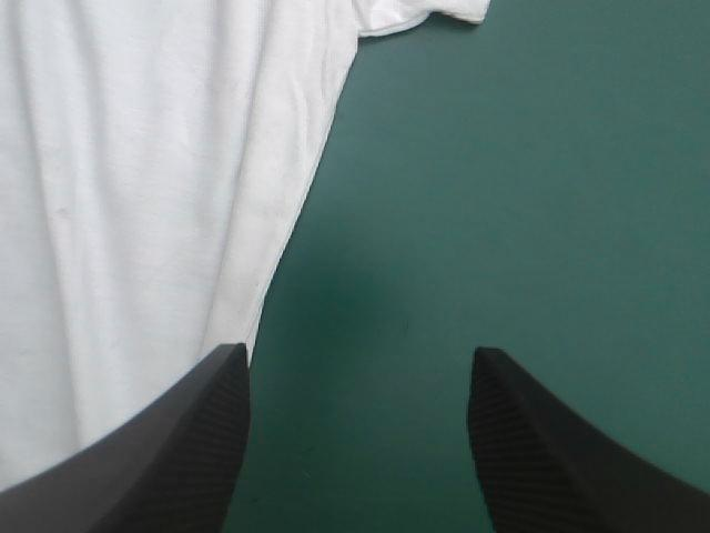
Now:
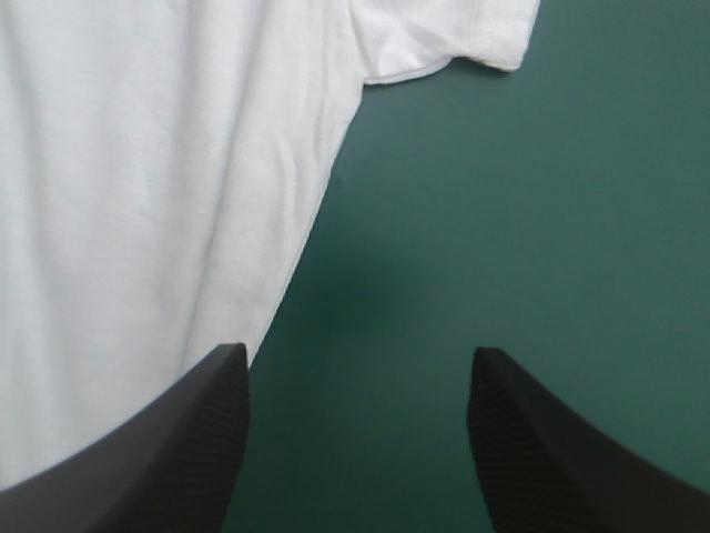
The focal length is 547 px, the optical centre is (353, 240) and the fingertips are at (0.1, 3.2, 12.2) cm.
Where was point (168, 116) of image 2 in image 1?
[202, 69]
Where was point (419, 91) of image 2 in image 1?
[403, 44]
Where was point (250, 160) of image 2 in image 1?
[270, 98]
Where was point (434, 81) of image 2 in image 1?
[415, 34]
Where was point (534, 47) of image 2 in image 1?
[494, 2]
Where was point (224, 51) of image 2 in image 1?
[246, 13]
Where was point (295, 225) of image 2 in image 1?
[307, 152]
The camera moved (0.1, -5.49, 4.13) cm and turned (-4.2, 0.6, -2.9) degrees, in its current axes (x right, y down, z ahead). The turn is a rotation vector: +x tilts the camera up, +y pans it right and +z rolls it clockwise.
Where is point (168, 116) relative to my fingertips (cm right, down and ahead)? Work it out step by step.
Match in image 1: (202, 69)
Lens distortion: small
Corrected for the turn = (202, 69) rotated by (4.2, -0.6, 2.9) degrees = (202, 15)
Disparity in y = 15 - 116 = -101 px
Pixels from centre = 15 - 240 = -225 px
Depth = (focal length × move down - pixels from centre × move ahead) / disparity = (547 × (-5.49) - (-225) × 4.13) / (-101) = (-3003.03 - (-929.25)) / (-101) = -2073.78 / (-101) = 20.5 cm
Right of the camera = (x - centre x) × depth / focal length = (168 - 353) × 20.5 / 547 = -6.9 cm
Down from the camera = (y - centre y) × depth / focal length = (116 - 240) × 20.5 / 547 = -4.6 cm
From the fingertips = (right, down, depth) - fingertips = (-6.9, -4.6, 20.5) - (0.1, 3.2, 12.2) = (-7.0, -7.8, 8.3) cm
Would the fingertips close on that exact spot? no
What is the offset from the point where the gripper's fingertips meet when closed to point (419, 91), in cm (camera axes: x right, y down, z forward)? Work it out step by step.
Match in image 1: (403, 44)
Lens distortion: small
Corrected for the turn = (403, 44) rotated by (4.2, -0.6, 2.9) degrees = (410, 0)
Disparity in y = 0 - 91 = -91 px
Pixels from centre = 0 - 240 = -240 px
Depth = (focal length × move down - pixels from centre × move ahead) / disparity = (547 × (-5.49) - (-240) × 4.13) / (-91) = (-3003.03 - (-991.2)) / (-91) = -2011.83 / (-91) = 22.1 cm
Right of the camera = (x - centre x) × depth / focal length = (419 - 353) × 22.1 / 547 = 2.7 cm
Down from the camera = (y - centre y) × depth / focal length = (91 - 240) × 22.1 / 547 = -6.0 cm
From the fingertips = (right, down, depth) - fingertips = (2.7, -6.0, 22.1) - (0.1, 3.2, 12.2) = (2.6, -9.2, 9.9) cm
Would the fingertips close on that exact spot? no
